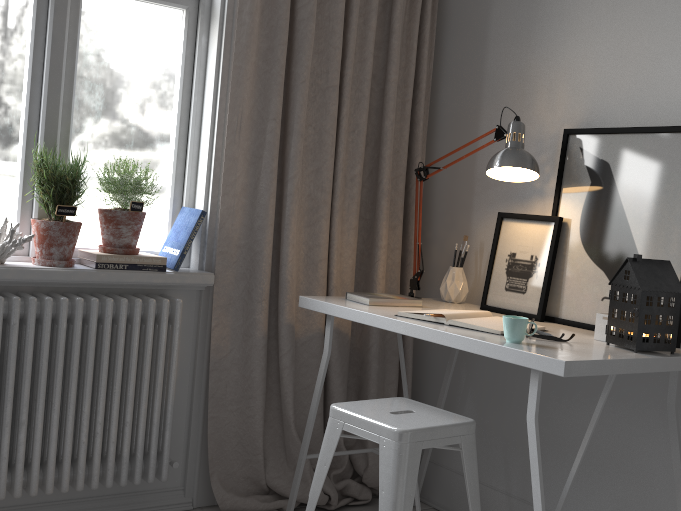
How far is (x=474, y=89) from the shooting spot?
10.7ft

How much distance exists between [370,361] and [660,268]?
1.18 metres

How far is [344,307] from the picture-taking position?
272cm

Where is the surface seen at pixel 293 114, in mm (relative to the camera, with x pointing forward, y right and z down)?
(2999, -160, -480)

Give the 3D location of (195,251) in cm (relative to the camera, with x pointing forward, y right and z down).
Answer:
(303, -50, -1)

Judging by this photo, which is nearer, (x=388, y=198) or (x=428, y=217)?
(x=388, y=198)

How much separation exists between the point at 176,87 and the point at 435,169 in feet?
3.41

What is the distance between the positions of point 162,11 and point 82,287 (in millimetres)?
974

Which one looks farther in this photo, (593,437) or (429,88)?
(429,88)

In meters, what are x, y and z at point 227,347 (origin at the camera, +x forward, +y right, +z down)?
(3.02, -0.39, 0.31)

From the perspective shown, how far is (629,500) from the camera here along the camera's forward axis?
2690 millimetres

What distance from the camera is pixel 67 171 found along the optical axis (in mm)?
2654

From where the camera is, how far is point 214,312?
2.98m

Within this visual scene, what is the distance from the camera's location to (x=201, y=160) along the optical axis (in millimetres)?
3025

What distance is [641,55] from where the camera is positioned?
2.71 meters

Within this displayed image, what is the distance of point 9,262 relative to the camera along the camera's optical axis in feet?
8.76

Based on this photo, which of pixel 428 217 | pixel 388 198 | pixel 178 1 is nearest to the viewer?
pixel 178 1

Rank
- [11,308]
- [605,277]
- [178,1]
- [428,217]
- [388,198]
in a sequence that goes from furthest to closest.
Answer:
[428,217], [388,198], [178,1], [605,277], [11,308]

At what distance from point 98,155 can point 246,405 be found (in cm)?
98

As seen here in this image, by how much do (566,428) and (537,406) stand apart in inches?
30.9

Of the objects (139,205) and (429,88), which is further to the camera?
(429,88)

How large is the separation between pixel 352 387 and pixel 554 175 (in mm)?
1064

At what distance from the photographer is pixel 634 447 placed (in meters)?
2.68
